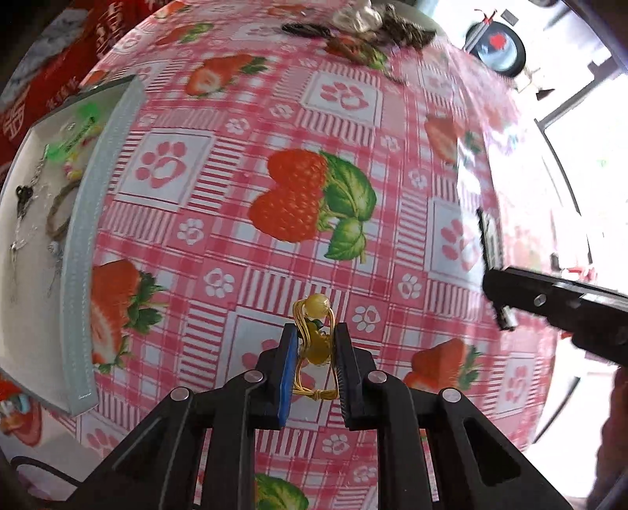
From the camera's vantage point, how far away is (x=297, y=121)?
17.5cm

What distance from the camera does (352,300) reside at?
0.157m

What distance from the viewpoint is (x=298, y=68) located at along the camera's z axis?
19.0 cm

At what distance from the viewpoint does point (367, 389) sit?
0.078 meters

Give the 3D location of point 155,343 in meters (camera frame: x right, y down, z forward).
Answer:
(-0.106, 0.050, 0.129)

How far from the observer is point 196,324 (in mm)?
137

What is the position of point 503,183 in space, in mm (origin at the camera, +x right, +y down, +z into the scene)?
(227, -103, 215)

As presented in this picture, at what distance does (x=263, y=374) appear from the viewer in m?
0.081

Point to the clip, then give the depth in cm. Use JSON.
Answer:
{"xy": [489, 235], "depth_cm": 12.6}

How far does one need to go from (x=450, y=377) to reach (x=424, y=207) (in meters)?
0.141

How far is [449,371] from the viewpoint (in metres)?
0.160

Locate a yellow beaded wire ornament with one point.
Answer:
[316,314]

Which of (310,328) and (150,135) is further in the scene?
(150,135)

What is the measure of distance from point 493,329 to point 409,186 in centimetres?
15.3

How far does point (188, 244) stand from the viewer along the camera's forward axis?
5.65 inches

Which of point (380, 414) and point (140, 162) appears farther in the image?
point (140, 162)

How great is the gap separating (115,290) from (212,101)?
6.96 inches

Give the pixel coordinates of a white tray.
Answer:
[79,235]

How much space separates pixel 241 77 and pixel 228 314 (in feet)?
0.723
